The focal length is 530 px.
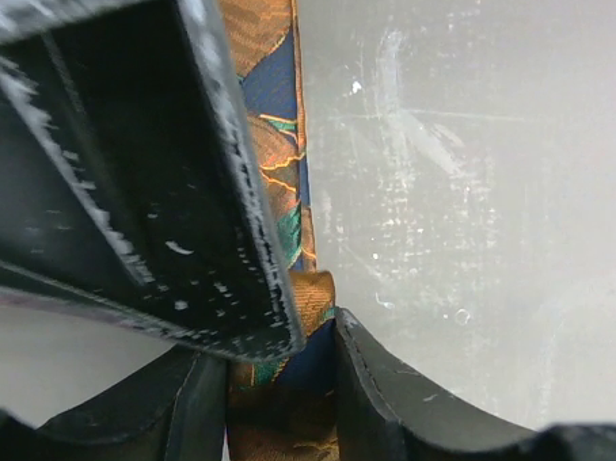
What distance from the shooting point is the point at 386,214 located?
0.18m

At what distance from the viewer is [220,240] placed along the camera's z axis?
0.09 m

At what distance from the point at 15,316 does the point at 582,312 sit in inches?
7.60

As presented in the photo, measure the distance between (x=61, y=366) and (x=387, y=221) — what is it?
0.12 metres

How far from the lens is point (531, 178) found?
0.18m

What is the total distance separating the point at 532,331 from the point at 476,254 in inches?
1.36

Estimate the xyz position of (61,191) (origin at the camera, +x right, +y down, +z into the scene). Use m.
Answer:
(-0.035, -0.005, 0.073)

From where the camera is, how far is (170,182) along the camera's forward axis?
0.252ft

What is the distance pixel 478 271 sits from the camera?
181mm

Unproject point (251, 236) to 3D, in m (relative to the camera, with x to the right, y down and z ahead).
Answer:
(-0.009, 0.001, 0.088)

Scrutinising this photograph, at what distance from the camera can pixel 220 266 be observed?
9.1cm

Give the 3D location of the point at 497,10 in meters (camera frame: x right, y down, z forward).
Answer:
(0.059, -0.069, 0.172)

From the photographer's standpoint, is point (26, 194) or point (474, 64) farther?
point (474, 64)

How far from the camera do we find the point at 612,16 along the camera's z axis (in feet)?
0.58

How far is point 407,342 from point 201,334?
0.10 meters

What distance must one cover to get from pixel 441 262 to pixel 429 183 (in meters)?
0.03

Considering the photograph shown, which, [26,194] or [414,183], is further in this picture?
[414,183]

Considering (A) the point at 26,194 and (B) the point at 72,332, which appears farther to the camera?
(B) the point at 72,332

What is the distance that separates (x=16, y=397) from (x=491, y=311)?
0.543 ft

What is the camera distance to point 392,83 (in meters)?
0.17

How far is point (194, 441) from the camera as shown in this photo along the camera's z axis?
0.09 metres
